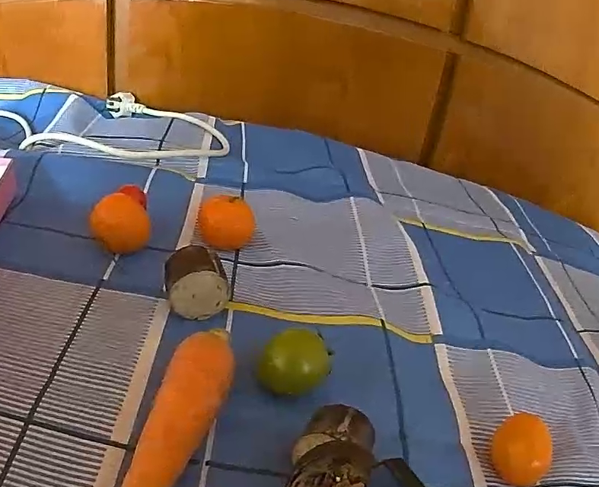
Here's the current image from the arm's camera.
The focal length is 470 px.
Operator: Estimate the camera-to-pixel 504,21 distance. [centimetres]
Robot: Approx. 48 cm.
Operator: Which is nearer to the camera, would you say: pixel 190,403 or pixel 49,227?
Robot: Pixel 190,403.
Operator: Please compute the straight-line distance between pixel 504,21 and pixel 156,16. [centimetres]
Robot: Approx. 40 cm.
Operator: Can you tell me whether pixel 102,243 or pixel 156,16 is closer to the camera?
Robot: Pixel 102,243.
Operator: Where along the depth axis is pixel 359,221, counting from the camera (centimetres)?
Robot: Approx. 37 cm.
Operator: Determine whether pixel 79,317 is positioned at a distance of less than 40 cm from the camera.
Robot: Yep.
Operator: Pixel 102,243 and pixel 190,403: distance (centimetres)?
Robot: Approx. 14 cm.
